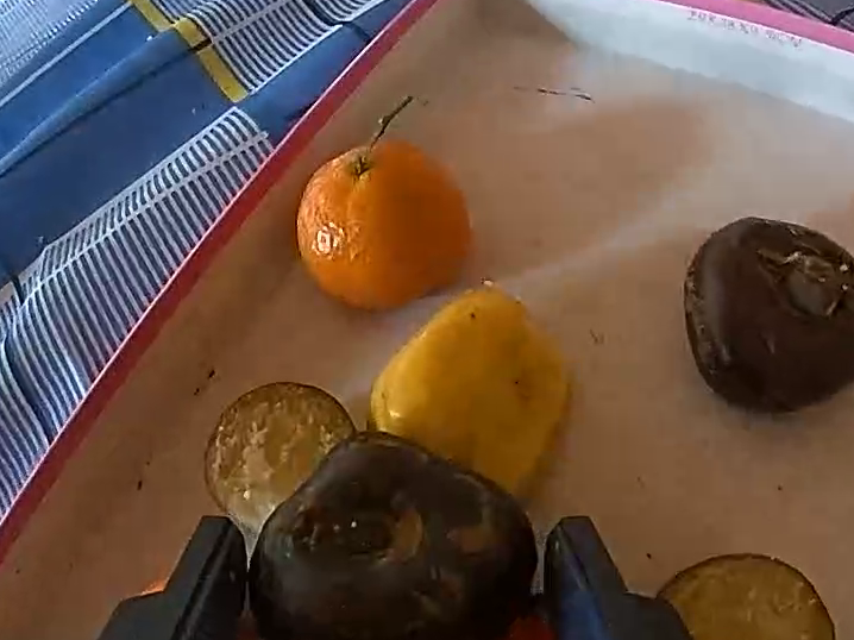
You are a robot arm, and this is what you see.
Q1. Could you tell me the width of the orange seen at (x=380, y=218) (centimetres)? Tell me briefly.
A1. Somewhere near 4.1 centimetres.

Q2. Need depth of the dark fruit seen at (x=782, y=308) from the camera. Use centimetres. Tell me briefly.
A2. That's 13.3 centimetres.

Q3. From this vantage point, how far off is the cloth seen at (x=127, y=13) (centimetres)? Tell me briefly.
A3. Maybe 31.0 centimetres.

